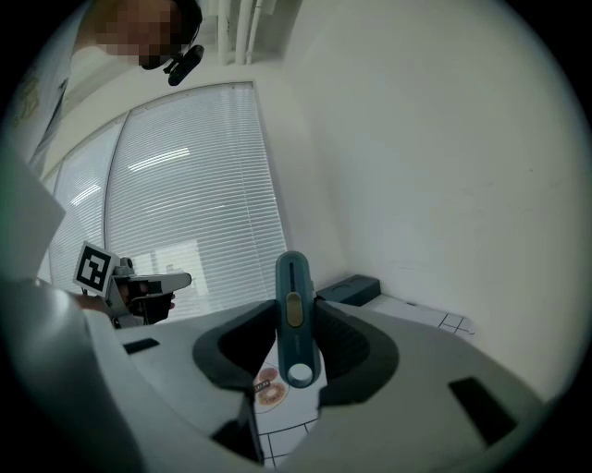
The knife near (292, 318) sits 9.4 centimeters from the camera.
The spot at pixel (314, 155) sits 77.2 centimeters from the camera.
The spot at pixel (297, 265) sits 11.0 centimeters from the camera.
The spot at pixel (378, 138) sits 37.6 centimeters from the camera.
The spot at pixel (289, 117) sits 76.5 centimeters from the camera.
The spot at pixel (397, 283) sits 43.6 centimeters from the camera.
